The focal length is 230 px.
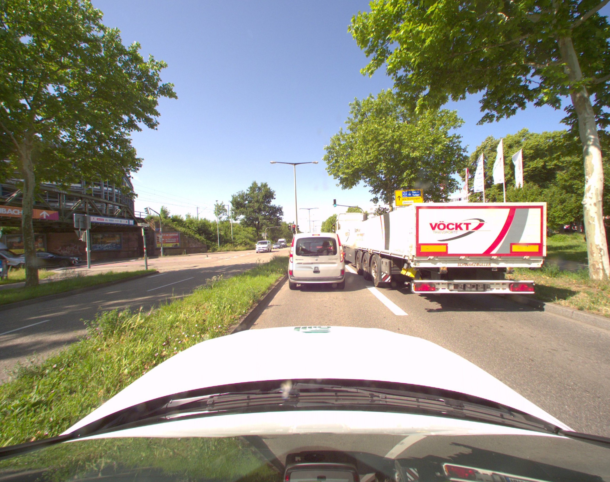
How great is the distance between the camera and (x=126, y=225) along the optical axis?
35.7m

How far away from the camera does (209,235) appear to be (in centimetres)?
4687

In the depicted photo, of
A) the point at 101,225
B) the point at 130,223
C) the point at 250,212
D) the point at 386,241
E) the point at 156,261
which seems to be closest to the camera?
the point at 386,241

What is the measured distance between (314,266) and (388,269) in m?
2.16

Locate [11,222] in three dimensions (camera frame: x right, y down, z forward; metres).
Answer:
(-35.77, -2.01, 27.41)

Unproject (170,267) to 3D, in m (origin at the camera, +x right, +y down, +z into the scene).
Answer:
(-11.57, 2.29, 19.09)

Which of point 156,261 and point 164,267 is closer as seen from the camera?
point 164,267

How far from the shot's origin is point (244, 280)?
7.37m

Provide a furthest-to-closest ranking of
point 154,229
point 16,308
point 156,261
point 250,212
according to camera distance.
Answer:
point 250,212 > point 154,229 > point 156,261 > point 16,308

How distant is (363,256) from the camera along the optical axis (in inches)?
364

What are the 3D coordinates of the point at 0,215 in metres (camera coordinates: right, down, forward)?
(-29.45, -2.23, 21.75)

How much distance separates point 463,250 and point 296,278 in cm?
423

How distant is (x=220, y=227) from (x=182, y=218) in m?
7.84

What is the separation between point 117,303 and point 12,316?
2.24 meters

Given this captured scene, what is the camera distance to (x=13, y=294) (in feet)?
26.7

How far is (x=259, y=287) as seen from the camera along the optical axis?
6.13 m

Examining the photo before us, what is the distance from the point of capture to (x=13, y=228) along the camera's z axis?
3138 centimetres

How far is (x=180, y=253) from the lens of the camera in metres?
41.4

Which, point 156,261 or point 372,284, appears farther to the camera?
point 156,261

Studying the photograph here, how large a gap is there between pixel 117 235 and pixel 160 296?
130ft

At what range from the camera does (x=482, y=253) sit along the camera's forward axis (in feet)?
14.4

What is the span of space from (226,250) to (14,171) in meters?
36.5

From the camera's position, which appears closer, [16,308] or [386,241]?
[386,241]
